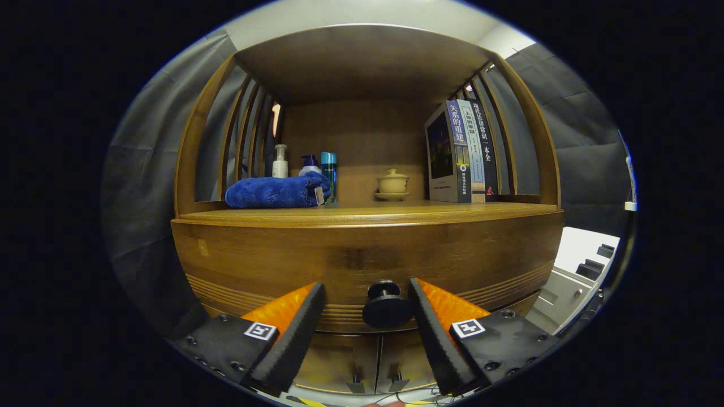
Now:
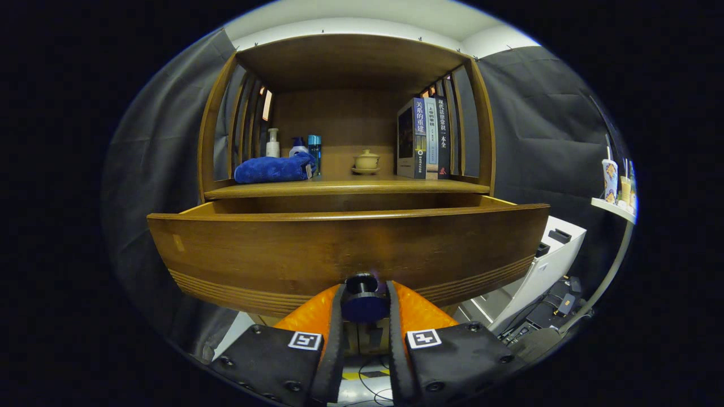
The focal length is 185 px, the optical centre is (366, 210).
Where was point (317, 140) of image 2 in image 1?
[331, 158]
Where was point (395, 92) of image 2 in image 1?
[417, 101]
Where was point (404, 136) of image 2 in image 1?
[438, 150]
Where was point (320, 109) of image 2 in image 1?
[335, 123]
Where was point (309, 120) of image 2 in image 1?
[322, 136]
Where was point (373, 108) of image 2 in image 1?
[395, 121]
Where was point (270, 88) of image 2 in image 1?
[278, 99]
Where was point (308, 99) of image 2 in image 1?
[321, 112]
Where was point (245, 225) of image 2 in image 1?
moved
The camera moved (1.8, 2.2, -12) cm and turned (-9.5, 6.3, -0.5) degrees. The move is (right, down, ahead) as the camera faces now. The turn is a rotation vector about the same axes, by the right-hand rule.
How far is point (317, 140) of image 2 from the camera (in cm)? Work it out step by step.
Match in image 1: (331, 158)
Lens distortion: too large to triangulate
Estimated depth ~ 57.8 cm
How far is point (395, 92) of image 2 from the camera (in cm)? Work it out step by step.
Match in image 1: (417, 101)
Lens distortion: too large to triangulate
Estimated depth ~ 58.6 cm
